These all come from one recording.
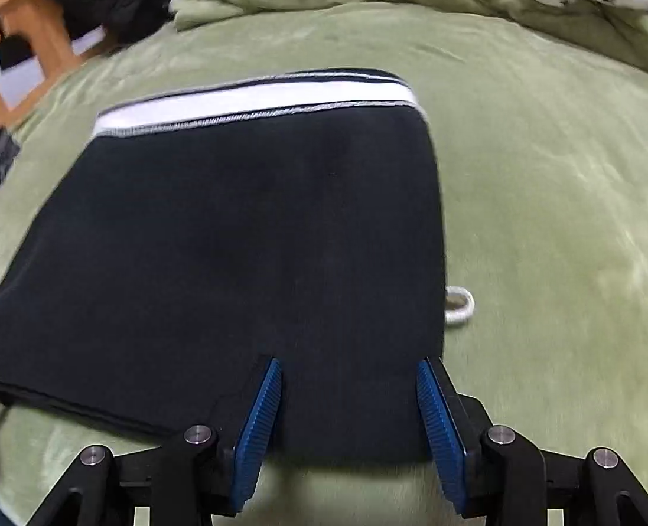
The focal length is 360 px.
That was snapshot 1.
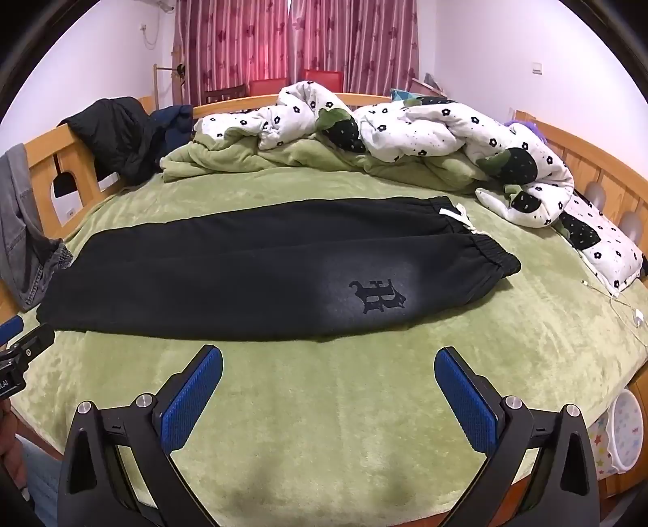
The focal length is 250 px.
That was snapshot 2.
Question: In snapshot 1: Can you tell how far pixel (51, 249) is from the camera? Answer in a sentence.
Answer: The depth is 0.208 metres.

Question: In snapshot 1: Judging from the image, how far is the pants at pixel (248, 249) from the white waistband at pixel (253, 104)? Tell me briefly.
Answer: Roughly 0.119 metres in a straight line.

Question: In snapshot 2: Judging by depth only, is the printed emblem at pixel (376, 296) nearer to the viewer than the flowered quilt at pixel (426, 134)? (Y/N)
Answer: Y

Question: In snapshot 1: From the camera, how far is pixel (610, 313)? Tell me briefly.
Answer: 0.158 metres, roughly.

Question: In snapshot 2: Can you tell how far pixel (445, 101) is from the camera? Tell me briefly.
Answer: Approximately 0.567 metres.

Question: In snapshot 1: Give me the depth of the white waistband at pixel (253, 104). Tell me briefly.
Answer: 0.232 metres or so.

